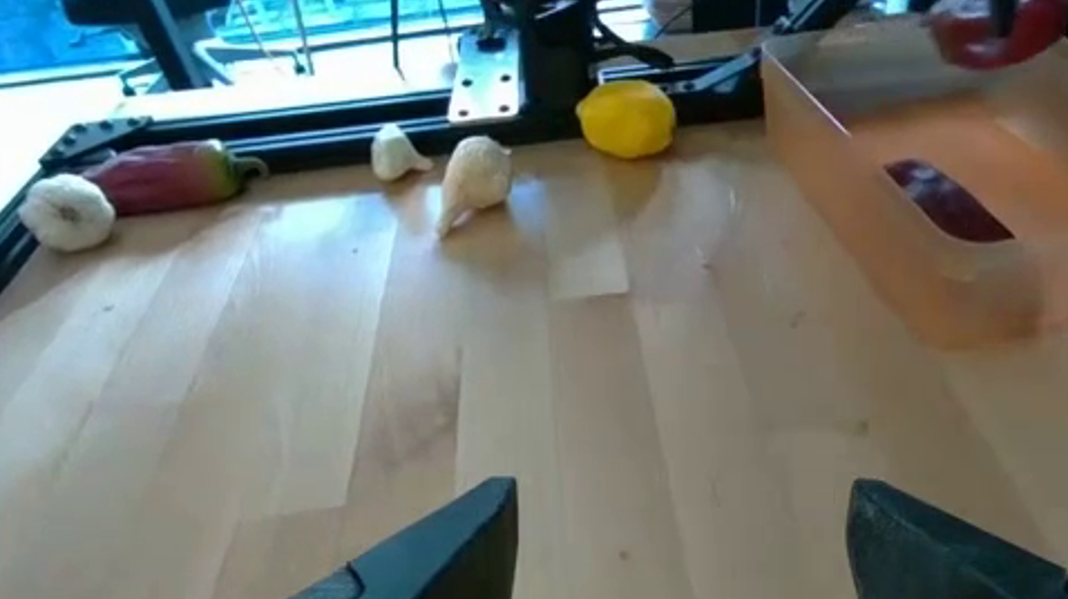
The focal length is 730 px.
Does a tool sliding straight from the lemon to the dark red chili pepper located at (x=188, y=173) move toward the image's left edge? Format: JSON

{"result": "yes"}

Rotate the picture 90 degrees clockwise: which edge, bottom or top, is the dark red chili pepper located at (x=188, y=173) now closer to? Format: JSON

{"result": "top"}

